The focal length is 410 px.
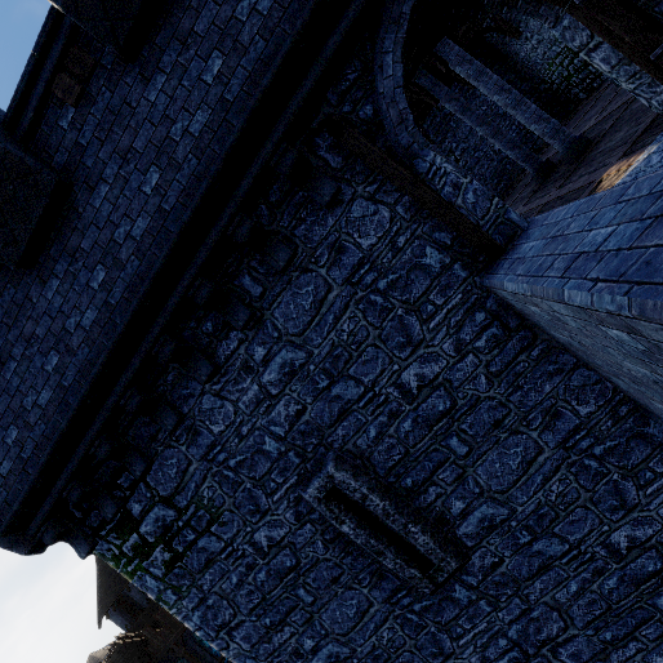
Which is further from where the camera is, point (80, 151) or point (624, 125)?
point (624, 125)

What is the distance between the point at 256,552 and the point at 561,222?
20.2 ft

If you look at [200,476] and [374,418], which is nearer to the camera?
[374,418]

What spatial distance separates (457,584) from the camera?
5.95 m

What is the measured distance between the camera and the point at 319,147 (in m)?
5.37

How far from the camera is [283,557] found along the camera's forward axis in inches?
250

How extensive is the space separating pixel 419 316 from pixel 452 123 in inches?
777

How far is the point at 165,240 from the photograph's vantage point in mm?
5368

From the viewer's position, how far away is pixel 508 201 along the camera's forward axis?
1746cm

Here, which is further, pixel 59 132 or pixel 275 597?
pixel 275 597

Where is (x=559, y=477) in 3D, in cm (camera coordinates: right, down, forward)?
(306, 198, 550)

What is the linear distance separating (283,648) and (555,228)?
7378 millimetres

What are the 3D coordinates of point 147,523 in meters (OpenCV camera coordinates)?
(-3.06, 3.20, 6.65)

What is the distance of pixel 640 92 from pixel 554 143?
4.88 metres

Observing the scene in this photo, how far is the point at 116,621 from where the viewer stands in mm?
39582

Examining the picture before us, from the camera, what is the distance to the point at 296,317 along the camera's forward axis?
5.74 metres

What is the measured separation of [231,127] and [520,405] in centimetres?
503

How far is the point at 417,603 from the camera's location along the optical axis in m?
6.09

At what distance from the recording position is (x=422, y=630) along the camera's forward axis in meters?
6.15

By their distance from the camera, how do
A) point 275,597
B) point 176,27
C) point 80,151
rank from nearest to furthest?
point 176,27 → point 80,151 → point 275,597

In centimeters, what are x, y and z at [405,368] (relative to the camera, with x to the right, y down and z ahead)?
(101, 52, 561)

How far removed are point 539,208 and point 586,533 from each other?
7965 millimetres

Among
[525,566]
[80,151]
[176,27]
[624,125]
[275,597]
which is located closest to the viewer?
[176,27]
